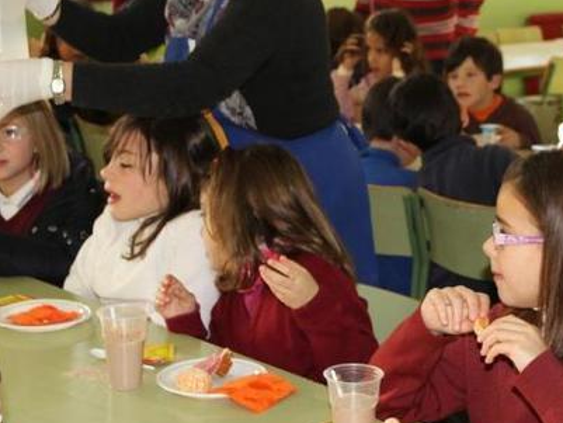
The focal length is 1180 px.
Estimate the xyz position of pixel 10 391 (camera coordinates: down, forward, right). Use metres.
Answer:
(0.36, 2.36, -0.53)

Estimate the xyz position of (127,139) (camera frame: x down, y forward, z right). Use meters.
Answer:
(-0.19, 3.12, -0.40)

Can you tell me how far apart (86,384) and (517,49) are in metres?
7.61

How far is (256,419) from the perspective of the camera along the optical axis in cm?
219

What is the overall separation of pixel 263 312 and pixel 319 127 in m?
0.74

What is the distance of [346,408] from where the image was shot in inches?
77.3

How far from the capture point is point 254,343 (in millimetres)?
2781

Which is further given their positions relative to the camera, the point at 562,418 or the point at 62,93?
the point at 62,93

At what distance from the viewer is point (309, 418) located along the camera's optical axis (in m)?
2.19

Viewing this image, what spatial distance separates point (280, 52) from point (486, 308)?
1123 millimetres

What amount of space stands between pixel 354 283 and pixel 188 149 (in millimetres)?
677

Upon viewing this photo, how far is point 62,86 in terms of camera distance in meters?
2.66

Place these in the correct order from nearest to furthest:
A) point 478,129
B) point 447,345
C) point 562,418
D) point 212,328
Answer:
point 562,418 < point 447,345 < point 212,328 < point 478,129

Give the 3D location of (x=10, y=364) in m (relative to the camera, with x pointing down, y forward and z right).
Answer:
(0.32, 2.51, -0.57)

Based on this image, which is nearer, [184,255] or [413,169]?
[184,255]

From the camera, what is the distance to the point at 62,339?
8.79 ft

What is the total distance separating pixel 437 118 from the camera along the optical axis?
4538mm

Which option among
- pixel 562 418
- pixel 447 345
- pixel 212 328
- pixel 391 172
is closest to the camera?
pixel 562 418

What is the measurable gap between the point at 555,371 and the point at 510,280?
0.94 ft

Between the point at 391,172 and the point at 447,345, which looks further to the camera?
the point at 391,172

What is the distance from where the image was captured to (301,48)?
3.11 metres

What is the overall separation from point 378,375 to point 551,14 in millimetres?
9954

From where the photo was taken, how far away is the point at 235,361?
247 centimetres
